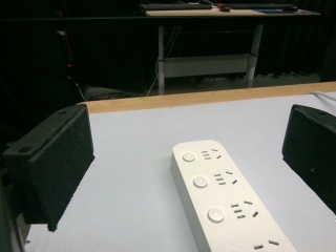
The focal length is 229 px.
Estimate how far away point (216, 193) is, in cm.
23.3
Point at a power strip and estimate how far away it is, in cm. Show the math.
Location: (226, 199)
Opposite edges: (192, 228), (251, 187)
Span in the image = sqrt((251 - 192)^2 + (228 - 187)^2) = 72 px
True span ≈ 7.6 cm
Distance = focal length * true span / span in the image = 229 * 7.6 / 72 = 24.2 cm
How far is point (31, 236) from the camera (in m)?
0.224
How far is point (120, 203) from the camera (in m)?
0.261
